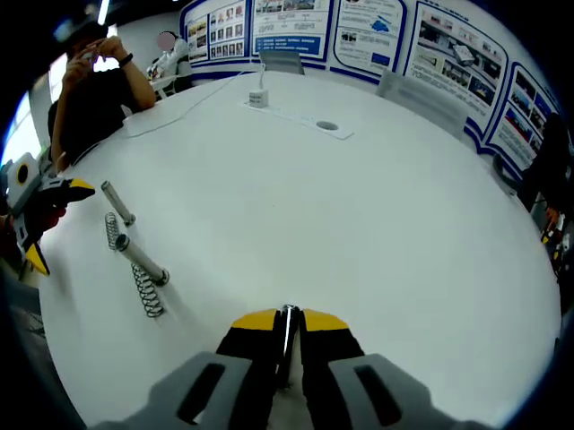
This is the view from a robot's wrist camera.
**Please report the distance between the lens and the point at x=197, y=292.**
12.3 centimeters

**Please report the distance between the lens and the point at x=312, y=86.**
55.3 centimeters

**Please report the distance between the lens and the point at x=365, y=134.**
30.7 centimeters

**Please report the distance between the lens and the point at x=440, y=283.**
13.5 centimeters

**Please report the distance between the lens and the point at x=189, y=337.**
10.1 centimeters

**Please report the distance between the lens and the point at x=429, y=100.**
49.6 centimeters

